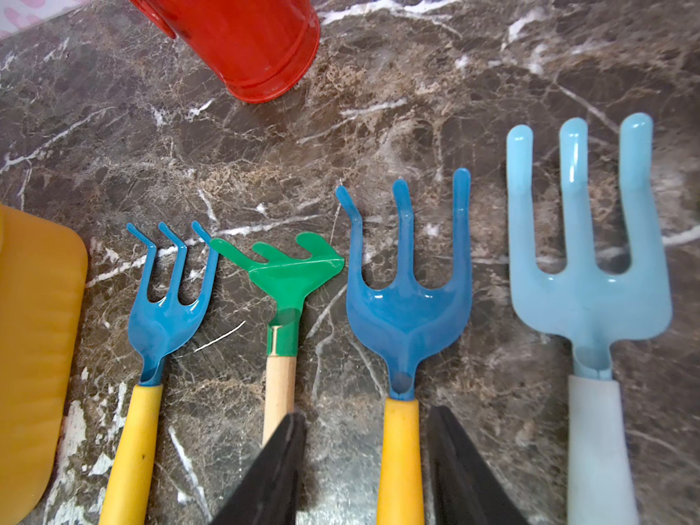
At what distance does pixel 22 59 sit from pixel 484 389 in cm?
63.1

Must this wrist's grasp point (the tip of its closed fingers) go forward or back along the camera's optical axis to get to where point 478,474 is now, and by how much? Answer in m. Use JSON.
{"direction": "back", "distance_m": 0.027}

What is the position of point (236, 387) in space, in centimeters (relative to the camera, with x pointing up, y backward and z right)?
(-7.9, -20.1, -7.7)

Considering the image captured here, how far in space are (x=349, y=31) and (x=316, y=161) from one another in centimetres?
10.0

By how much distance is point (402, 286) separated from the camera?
0.169 metres

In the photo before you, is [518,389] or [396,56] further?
[396,56]

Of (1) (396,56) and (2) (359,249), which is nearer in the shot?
(2) (359,249)

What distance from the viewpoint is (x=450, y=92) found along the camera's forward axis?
0.189 meters

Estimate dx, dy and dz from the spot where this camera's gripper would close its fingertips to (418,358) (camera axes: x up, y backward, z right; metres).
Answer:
(0.005, -0.059, 0.028)

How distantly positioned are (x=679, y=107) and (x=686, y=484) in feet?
0.548

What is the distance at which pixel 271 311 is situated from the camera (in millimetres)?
203

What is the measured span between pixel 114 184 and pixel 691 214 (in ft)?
1.368

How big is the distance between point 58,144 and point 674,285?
524mm

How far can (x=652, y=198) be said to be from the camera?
0.139 m

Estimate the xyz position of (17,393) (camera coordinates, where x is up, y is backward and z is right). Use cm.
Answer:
(-8.7, -21.3, -23.5)

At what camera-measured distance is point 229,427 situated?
0.197 meters

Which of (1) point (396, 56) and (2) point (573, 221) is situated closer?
(2) point (573, 221)

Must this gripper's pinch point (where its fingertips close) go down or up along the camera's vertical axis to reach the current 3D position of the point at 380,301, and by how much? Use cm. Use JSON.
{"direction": "up", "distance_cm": 3.0}

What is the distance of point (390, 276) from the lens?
0.593 ft

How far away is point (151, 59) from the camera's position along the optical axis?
0.302 metres

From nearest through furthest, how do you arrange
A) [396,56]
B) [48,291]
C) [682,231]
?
[682,231]
[396,56]
[48,291]

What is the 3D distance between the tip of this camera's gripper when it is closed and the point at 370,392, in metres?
0.080

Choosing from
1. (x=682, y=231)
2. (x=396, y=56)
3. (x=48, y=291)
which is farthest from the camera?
(x=48, y=291)

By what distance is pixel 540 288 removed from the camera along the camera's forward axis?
0.146 metres

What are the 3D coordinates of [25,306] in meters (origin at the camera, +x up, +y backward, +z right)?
(-0.030, -0.219, -0.235)

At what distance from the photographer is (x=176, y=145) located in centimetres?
26.6

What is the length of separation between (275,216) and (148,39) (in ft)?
0.846
